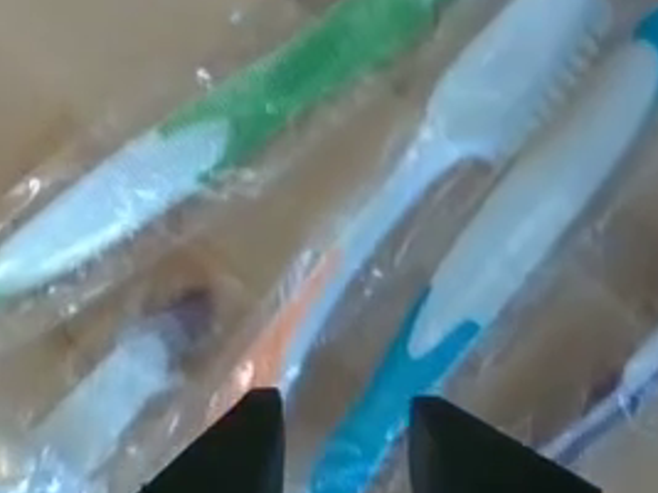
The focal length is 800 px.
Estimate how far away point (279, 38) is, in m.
0.134
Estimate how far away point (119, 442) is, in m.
0.163
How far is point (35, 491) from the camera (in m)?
0.163
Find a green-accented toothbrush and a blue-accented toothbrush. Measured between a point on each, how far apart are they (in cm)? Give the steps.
Green-accented toothbrush: at (176, 163), depth ≈ 14.2 cm
Blue-accented toothbrush: at (543, 195), depth ≈ 12.9 cm
Offset in the image plane ≈ 6.1 cm
Depth offset = 14.2 − 12.9 = 1.3 cm
Total distance = √(offset in the image plane² + depth offset²) = √(6.1² + 1.3²) = 6.2 cm
